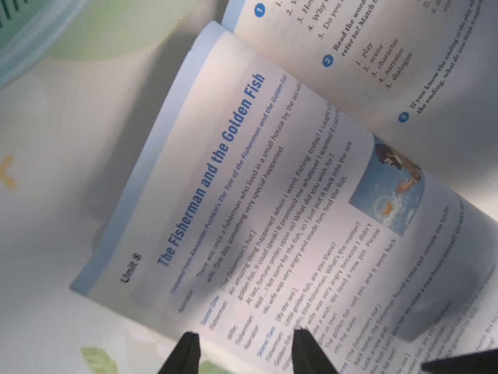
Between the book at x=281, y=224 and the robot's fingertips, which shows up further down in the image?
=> In the image, the robot's fingertips appear further down.
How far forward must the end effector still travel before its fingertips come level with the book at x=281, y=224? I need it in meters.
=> About 0.042m, forward only.
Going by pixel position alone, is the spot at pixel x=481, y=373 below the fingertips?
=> Yes.
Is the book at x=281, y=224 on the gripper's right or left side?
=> Should be right.
